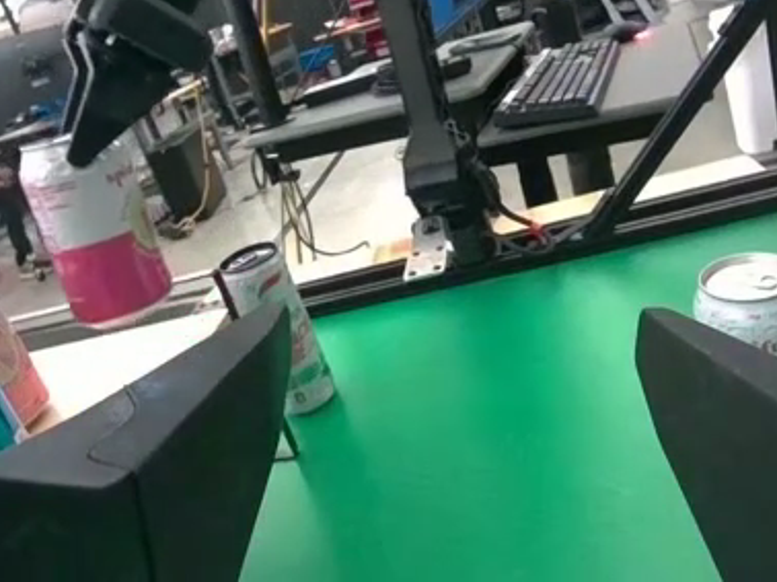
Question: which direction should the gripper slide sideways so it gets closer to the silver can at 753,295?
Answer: right

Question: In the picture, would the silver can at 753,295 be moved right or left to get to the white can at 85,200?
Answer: left

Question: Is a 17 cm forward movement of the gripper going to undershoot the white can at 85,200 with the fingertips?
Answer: Yep

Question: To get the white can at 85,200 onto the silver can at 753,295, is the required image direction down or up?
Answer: down

